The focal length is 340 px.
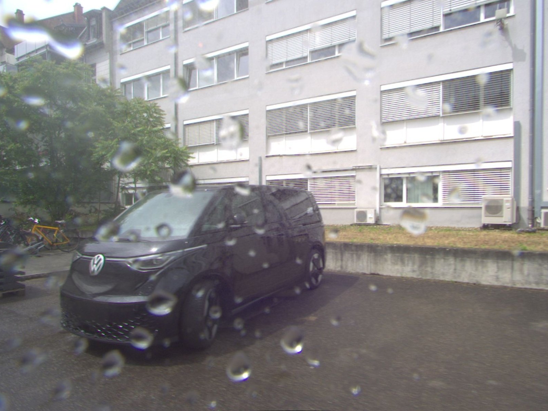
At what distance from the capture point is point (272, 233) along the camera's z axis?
5.10 metres

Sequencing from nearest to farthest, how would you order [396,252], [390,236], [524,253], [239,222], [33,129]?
[239,222]
[524,253]
[396,252]
[390,236]
[33,129]

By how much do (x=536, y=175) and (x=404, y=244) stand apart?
6.23 meters

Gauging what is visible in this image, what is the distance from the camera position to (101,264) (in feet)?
12.1

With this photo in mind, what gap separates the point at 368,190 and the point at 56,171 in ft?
45.2

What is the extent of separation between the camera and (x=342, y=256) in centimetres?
781

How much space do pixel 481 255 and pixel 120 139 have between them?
13.9 metres

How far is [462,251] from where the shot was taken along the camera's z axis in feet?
21.3

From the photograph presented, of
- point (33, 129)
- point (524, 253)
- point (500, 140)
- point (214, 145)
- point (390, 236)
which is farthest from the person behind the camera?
point (214, 145)

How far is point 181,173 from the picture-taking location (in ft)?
60.5

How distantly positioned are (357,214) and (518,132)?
5.81 metres

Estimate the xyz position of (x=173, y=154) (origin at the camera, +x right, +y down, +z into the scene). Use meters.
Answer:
(-4.29, -2.10, 14.72)

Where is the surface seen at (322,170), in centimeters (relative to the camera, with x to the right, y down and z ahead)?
(201, -139, 1395)

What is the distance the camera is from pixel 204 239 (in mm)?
3762

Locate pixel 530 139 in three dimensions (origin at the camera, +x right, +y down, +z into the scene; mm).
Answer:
(8100, -1999, 10198)

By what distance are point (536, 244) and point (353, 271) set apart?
392 centimetres

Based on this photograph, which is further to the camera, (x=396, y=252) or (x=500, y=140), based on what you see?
(x=500, y=140)

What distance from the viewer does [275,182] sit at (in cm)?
1772

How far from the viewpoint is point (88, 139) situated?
16.6m

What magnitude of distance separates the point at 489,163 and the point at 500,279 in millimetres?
6123

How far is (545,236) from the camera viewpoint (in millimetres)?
8276

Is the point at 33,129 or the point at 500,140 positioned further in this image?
the point at 33,129

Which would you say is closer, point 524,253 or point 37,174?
point 524,253
